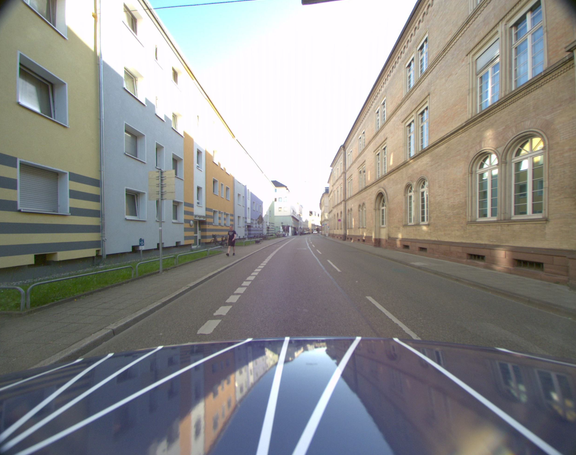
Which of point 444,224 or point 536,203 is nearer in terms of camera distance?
point 536,203

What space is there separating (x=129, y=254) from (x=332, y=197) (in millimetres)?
41193

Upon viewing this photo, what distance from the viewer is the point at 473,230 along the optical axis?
8505mm

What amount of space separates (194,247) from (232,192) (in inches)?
379

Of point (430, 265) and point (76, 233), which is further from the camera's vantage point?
point (430, 265)

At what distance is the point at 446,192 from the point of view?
396 inches

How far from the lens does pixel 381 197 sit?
61.3ft

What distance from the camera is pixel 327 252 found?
15.1 meters

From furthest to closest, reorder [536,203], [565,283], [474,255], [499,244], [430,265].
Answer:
[430,265], [474,255], [499,244], [536,203], [565,283]

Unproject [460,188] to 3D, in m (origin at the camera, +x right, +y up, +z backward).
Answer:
(7.52, 1.67, -9.23)

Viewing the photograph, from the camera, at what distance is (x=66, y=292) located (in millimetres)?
4498

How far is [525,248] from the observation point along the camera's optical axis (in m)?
6.55

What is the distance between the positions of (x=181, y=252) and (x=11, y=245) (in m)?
8.25

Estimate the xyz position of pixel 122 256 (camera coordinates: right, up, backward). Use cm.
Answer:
(-707, -124, -902)

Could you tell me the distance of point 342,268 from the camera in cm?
906

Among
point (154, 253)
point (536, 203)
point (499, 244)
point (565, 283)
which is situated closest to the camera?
point (565, 283)

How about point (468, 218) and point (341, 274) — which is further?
point (468, 218)

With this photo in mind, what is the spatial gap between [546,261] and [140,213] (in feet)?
49.3

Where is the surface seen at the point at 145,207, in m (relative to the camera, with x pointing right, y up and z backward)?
(-6.84, 0.94, -10.18)

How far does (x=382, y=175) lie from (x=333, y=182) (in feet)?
74.4

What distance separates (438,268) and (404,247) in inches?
220

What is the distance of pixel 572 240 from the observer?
543cm

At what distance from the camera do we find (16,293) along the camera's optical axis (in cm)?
499
